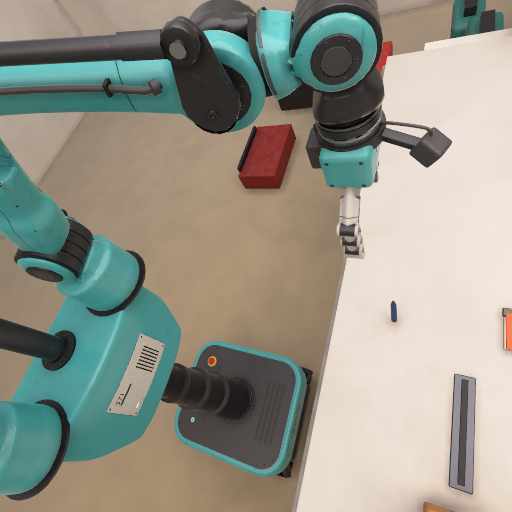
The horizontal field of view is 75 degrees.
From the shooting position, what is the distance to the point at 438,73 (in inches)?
50.43

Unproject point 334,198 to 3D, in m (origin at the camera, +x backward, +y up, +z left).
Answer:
(-2.089, 0.364, -0.497)

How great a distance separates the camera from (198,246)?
2.31 metres

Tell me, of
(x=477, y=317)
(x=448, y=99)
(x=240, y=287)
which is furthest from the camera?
(x=240, y=287)

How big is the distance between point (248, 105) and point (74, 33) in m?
4.74

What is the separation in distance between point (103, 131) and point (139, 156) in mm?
863

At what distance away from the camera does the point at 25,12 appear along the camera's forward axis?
10.928 feet

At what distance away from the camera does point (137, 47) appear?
21.3 centimetres

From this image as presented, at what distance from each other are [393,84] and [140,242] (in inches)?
77.82

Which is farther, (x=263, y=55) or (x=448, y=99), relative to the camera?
(x=448, y=99)

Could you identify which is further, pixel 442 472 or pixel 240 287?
pixel 240 287

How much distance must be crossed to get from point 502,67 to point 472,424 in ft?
3.98

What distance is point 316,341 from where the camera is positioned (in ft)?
5.59

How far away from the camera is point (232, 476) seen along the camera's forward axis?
1.55 m

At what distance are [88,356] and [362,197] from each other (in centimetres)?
94.1

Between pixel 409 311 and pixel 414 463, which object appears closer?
pixel 414 463

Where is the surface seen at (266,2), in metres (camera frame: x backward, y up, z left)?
(-2.980, 2.289, -0.095)

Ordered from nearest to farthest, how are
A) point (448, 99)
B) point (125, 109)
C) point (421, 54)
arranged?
point (125, 109) < point (448, 99) < point (421, 54)

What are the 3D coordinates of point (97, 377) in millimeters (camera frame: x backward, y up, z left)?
(-681, -251, 327)

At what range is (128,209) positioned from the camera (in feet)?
9.18

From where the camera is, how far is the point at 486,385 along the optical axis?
30.36 inches

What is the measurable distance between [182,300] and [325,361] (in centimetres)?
135.6

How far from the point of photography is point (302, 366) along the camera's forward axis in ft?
5.48
